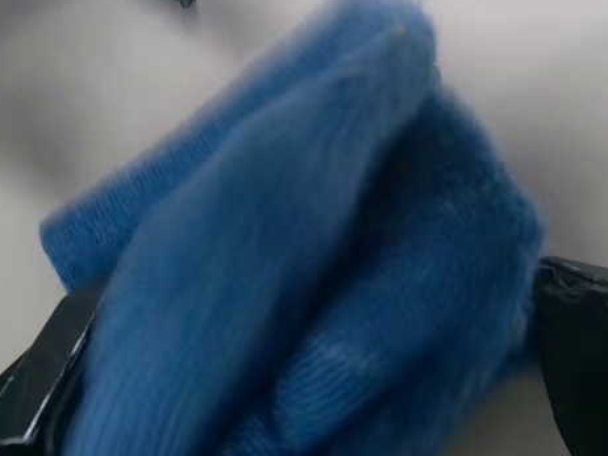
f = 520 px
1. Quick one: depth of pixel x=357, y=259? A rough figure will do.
Roughly 73 mm
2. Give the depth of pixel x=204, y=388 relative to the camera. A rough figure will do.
Roughly 58 mm
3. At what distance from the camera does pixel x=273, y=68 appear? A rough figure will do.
Roughly 91 mm
